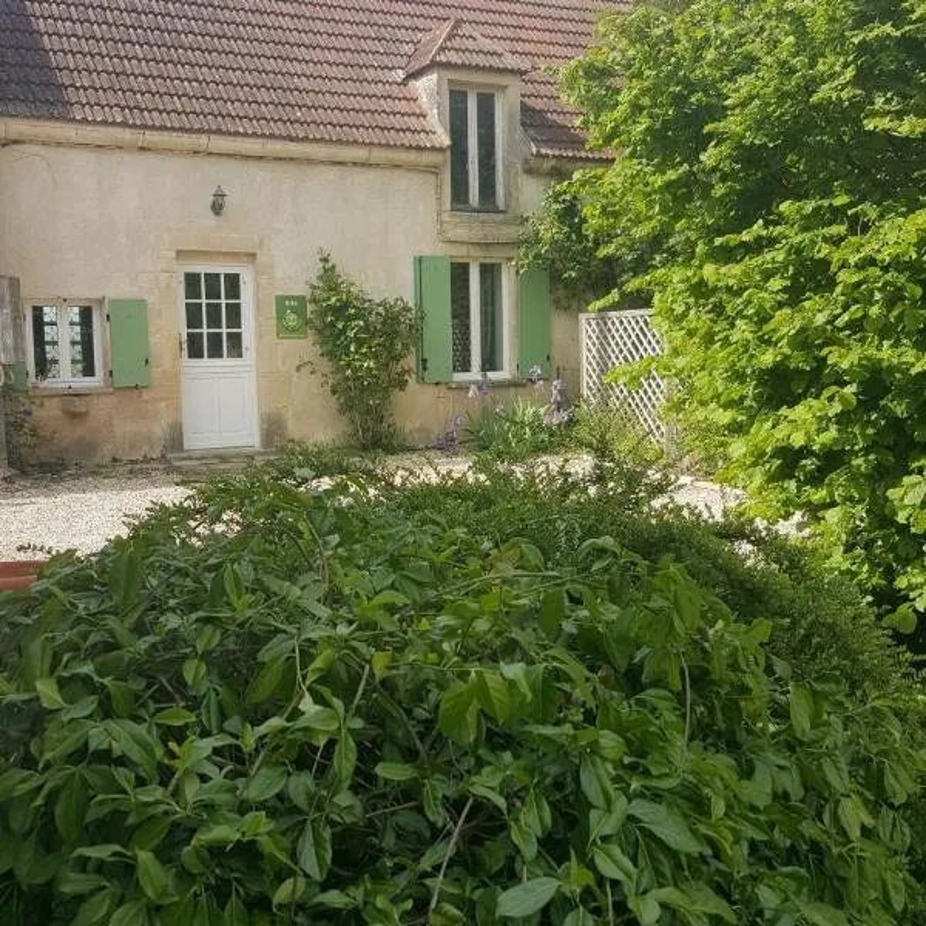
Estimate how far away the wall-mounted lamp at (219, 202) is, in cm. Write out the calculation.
Edges: (220, 186), (216, 216)
Actual span ≈ 35.2 cm
Span in pixels = √((220 - 216)² + (216 - 186)²) = 30 px
Focal length ≈ 1150 px
Depth = focal length × actual span / span in pixels = 1150 × 35.2 / 30 = 1349.3 cm
